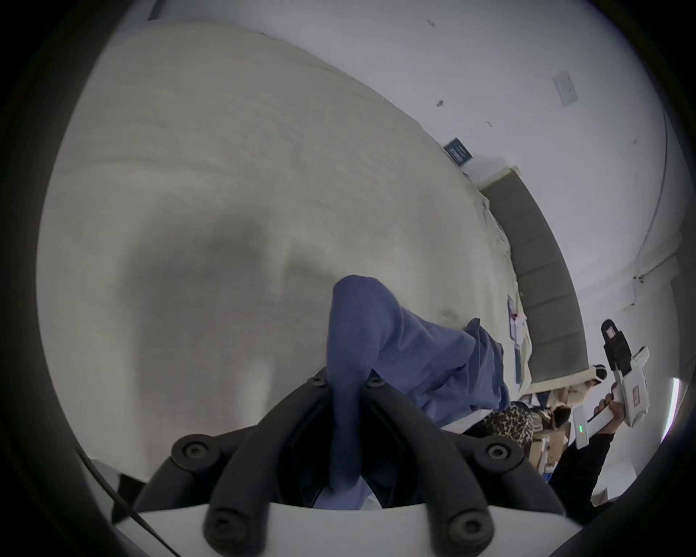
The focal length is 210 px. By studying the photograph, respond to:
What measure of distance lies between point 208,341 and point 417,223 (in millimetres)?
342

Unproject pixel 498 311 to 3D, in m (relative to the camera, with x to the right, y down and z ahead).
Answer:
(0.462, 0.100, 0.521)

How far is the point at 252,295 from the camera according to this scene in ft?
0.481

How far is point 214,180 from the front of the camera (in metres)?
0.148

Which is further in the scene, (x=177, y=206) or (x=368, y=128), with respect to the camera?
(x=368, y=128)

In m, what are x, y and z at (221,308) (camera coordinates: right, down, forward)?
(-0.092, 0.021, 0.129)

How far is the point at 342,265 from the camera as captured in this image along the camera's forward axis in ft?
0.689

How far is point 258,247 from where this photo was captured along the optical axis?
0.525 ft

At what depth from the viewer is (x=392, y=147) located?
1.318 feet

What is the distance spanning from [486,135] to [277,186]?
1270 millimetres

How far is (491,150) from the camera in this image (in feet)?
2.865

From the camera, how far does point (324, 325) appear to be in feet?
0.579

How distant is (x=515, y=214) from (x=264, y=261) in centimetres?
121.1

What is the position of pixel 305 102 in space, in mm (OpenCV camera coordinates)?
(-75, -309, 266)

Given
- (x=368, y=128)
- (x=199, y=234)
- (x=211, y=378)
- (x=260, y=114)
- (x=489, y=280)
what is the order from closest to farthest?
(x=211, y=378)
(x=199, y=234)
(x=260, y=114)
(x=368, y=128)
(x=489, y=280)

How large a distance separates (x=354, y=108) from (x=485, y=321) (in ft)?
1.991

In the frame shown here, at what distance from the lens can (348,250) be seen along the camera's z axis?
0.221m

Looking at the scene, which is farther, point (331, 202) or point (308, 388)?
point (331, 202)

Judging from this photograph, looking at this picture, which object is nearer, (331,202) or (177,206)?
(177,206)

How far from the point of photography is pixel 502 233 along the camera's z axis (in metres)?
0.823

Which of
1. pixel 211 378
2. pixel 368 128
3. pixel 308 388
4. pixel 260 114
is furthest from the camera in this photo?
pixel 368 128

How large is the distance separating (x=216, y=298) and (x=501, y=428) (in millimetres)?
679

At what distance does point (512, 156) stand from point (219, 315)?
154.7cm
